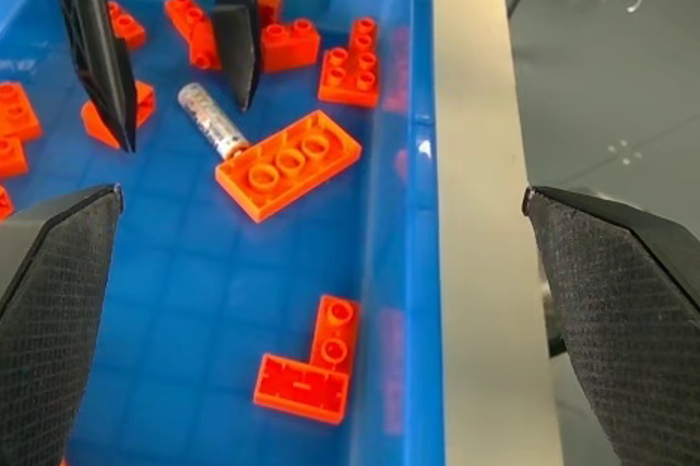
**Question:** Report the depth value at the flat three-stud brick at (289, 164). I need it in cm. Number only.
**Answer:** 25.5

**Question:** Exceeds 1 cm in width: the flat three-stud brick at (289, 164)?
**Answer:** yes

